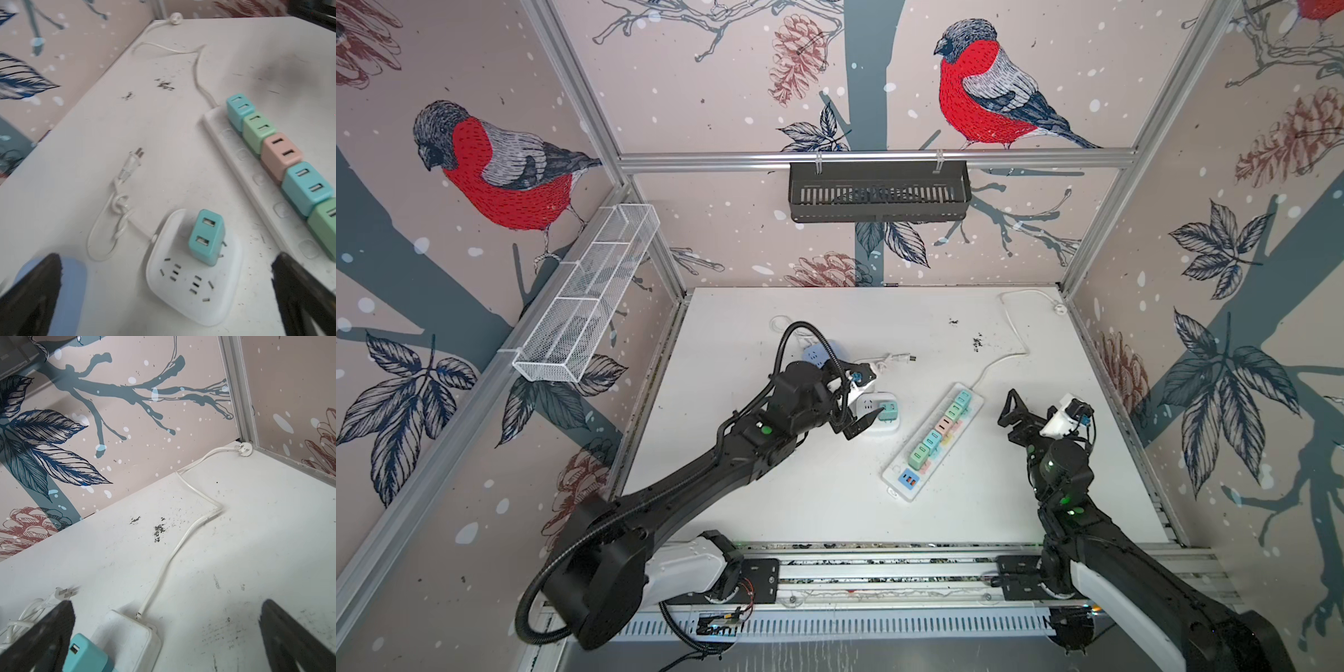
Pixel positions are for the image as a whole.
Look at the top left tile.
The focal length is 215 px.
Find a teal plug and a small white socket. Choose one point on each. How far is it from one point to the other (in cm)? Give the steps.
Teal plug: at (205, 239), depth ≈ 21.2 cm
Small white socket: at (192, 298), depth ≈ 24.7 cm
Difference in the image plane ≈ 8.0 cm
Depth difference = 24.7 - 21.2 = 3.5 cm
Distance = sqrt(difference in the image plane^2 + depth difference^2) = sqrt(8.0^2 + 3.5^2) = 8.7 cm
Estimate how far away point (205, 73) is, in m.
0.496
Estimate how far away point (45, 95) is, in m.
0.536
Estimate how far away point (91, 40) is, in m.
0.609
